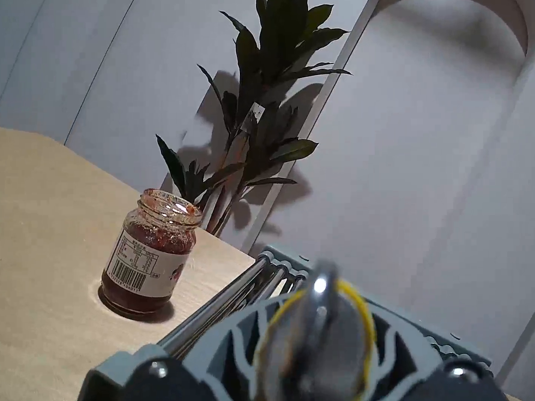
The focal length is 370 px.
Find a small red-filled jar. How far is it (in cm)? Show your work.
Location: (157, 239)
Edges: (121, 313), (176, 196)
Span in the image = sqrt((176 - 121)^2 + (313 - 196)^2) = 129 px
Actual span ≈ 10.0 cm
Distance from the camera = focal length * actual span / span in the image = 370 * 10.0 / 129 = 28.7 cm
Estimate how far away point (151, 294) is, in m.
0.27
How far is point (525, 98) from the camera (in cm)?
153.6
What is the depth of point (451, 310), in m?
1.57
